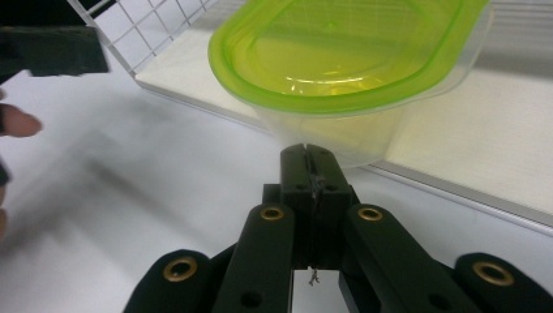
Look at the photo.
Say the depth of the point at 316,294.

12.9 centimetres.

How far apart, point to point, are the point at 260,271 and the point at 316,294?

8.7 centimetres.

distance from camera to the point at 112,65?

30.3 centimetres.

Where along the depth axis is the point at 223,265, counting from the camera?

6.6 centimetres.

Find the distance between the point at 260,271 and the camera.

5.5 centimetres.

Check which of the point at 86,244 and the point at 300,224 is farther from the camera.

The point at 86,244.

